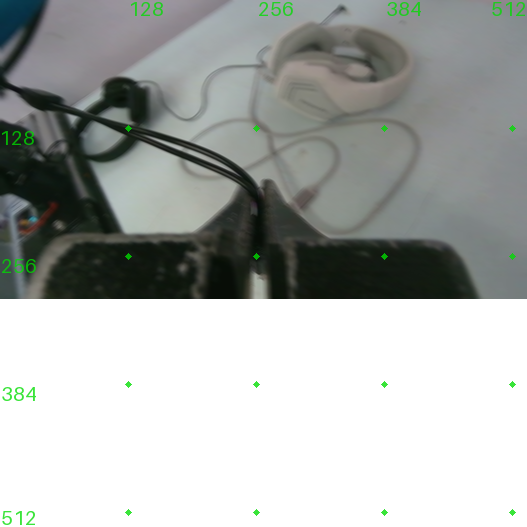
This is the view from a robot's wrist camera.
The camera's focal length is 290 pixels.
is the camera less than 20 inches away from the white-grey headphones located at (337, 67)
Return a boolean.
True

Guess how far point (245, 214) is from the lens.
Around 3.7 inches.

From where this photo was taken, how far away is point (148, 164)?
Around 18.7 inches.

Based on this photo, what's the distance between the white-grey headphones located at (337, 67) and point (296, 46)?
Around 3.3 inches.

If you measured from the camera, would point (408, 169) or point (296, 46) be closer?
Point (408, 169).

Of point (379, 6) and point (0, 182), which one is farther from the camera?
Point (379, 6).

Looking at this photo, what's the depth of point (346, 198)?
Around 13.9 inches.

